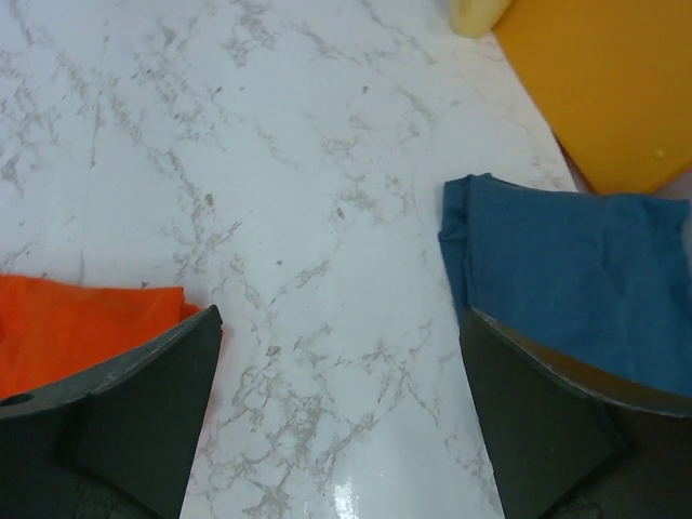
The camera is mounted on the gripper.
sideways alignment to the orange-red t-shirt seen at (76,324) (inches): left: 7.6
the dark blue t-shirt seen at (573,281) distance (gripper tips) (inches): 13.1
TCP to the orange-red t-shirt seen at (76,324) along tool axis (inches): 3.3
